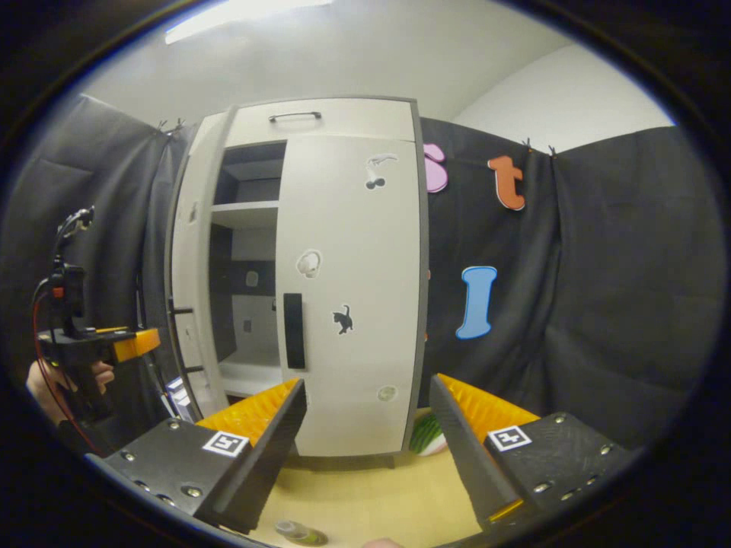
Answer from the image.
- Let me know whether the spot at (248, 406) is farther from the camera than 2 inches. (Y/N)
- Y
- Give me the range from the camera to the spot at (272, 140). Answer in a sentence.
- That's 16.3 inches.
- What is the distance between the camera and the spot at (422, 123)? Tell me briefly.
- Roughly 31.0 inches.
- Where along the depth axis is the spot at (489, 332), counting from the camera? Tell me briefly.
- Estimated at 34.9 inches.
